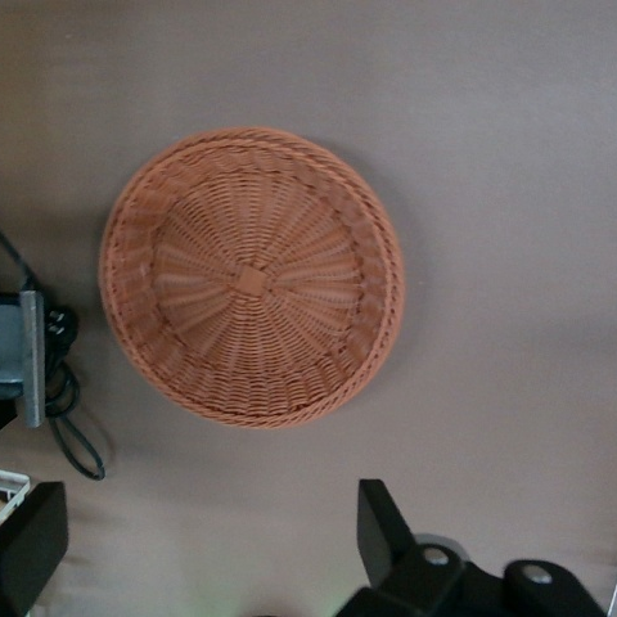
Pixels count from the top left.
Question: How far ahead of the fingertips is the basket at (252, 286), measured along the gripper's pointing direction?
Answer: 35.7 cm from the fingertips.

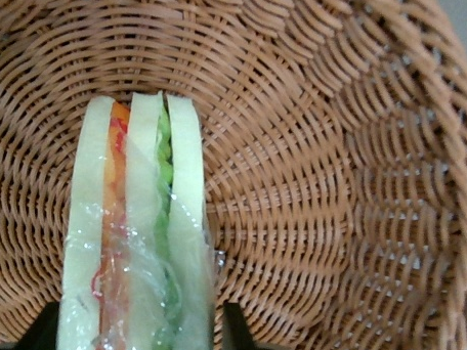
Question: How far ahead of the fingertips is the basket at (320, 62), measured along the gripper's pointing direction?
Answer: 2.2 cm from the fingertips.

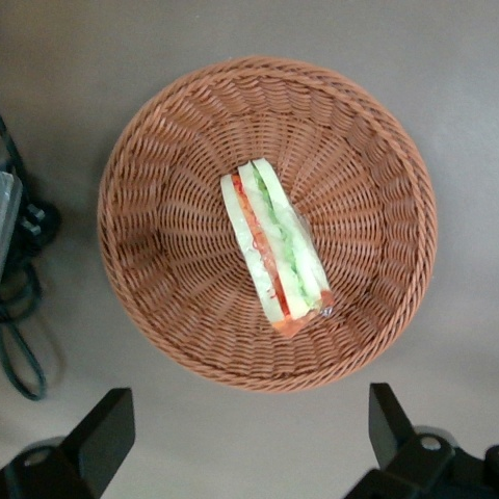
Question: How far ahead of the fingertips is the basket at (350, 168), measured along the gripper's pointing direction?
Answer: 22.1 cm from the fingertips.

